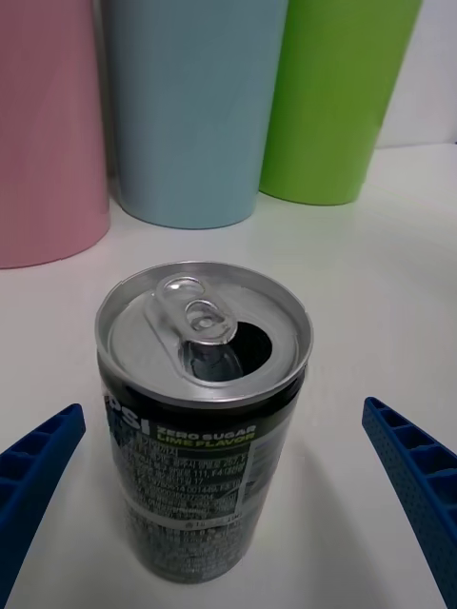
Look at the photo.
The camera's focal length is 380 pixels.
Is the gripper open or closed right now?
The gripper is open, with its two blue fingers apart.

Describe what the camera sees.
An opened black and silver Pepsi Zero Sugar Lime Flavor can stands on a white surface between two blue gripper fingers. Behind it are three smooth, rounded objects in pink, light blue and green, whose tops are out of view.

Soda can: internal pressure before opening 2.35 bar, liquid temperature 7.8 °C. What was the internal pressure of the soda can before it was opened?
The can's internal pressure before opening was 2.35 bar.

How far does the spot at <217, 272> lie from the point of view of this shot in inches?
By my estimate, the spot at <217, 272> is 4.3 inches from the camera.

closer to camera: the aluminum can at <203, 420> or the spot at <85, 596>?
Of the aluminum can at <203, 420> and the spot at <85, 596>, the lower depth value goes to the aluminum can at <203, 420>.

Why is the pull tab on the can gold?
The pull tab isn't gold; it is silver.

